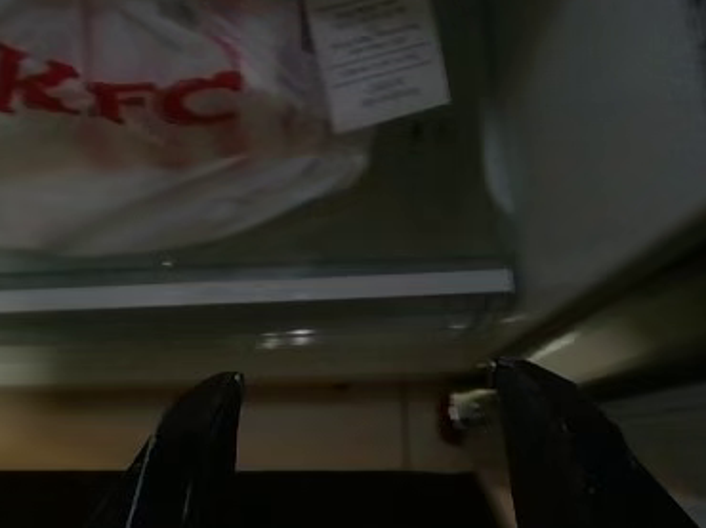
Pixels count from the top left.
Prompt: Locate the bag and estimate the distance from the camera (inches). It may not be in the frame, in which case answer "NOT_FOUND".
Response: (75, 79), 10.8 inches

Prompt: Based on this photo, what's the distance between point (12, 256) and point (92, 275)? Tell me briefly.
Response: Going straight from point (12, 256) to point (92, 275) covers 1.6 inches.

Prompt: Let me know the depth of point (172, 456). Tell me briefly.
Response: Point (172, 456) lies at roughly 3.4 inches from the camera.

